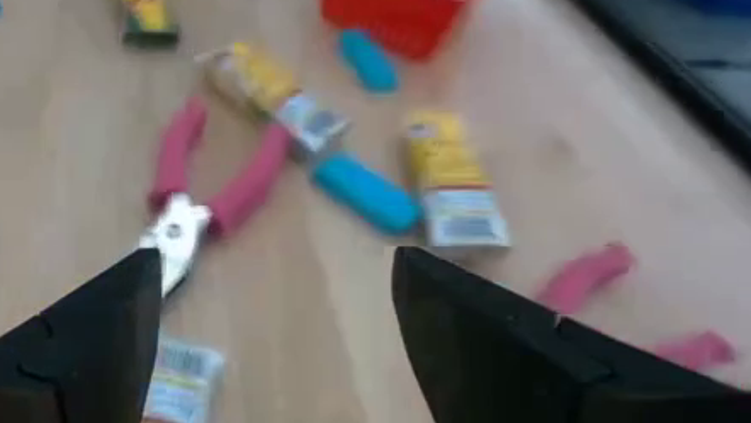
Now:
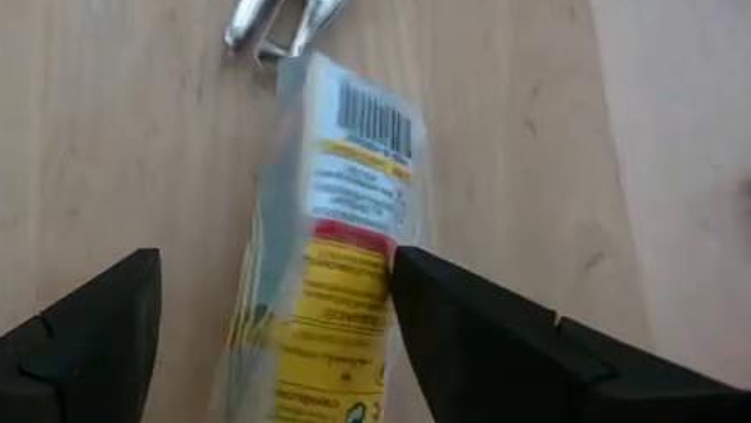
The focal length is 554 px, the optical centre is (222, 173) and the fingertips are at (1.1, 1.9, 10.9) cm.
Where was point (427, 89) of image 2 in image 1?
[226, 335]
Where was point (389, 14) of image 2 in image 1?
[205, 293]
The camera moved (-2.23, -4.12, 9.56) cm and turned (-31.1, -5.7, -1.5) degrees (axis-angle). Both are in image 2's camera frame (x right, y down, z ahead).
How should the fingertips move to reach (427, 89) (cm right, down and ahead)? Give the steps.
In image 1: (226, 335)
Lens distortion: small
Without the rotation = (226, 335) rotated by (31.1, 5.7, 1.5) degrees = (282, 27)
Parallax in x = 282 - 427 = -145 px
Pixels from centre = 282 - 222 = 60 px
Depth = (focal length * move right - pixels from centre * move ahead) / parallax = (554 * (-2.23) - 60 * 9.56) / (-145) = (-1235.42 - 573.6) / (-145) = -1809.02 / (-145) = 12.5 cm
Right of the camera = (x - centre x) * depth / focal length = (427 - 222) * 12.5 / 554 = 4.6 cm
Down from the camera = (y - centre y) * depth / focal length = (89 - 173) * 12.5 / 554 = -1.9 cm
Offset = (right, down, depth) - fingertips = (4.6, -1.9, 12.5) - (1.1, 1.9, 10.9) = (3.5, -3.8, 1.6) cm
Between the fingers? no
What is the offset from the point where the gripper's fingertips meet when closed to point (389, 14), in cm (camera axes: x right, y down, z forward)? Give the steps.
In image 1: (205, 293)
Lens distortion: small
Without the rotation = (205, 293) rotated by (31.1, 5.7, 1.5) degrees = (263, -16)
Parallax in x = 263 - 389 = -126 px
Pixels from centre = 263 - 222 = 41 px
Depth = (focal length * move right - pixels from centre * move ahead) / parallax = (554 * (-2.23) - 41 * 9.56) / (-126) = (-1235.42 - 391.96) / (-126) = -1627.38 / (-126) = 12.9 cm
Right of the camera = (x - centre x) * depth / focal length = (389 - 222) * 12.9 / 554 = 3.9 cm
Down from the camera = (y - centre y) * depth / focal length = (14 - 173) * 12.9 / 554 = -3.7 cm
Offset = (right, down, depth) - fingertips = (3.9, -3.7, 12.9) - (1.1, 1.9, 10.9) = (2.8, -5.6, 2.0) cm
Between the fingers? no
